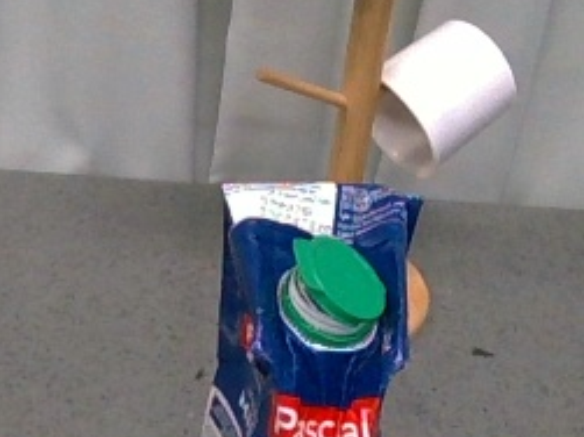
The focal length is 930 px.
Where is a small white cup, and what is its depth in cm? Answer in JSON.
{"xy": [447, 84], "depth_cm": 51.3}
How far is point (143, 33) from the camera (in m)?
0.653
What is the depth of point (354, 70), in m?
0.506
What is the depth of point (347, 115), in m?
0.521
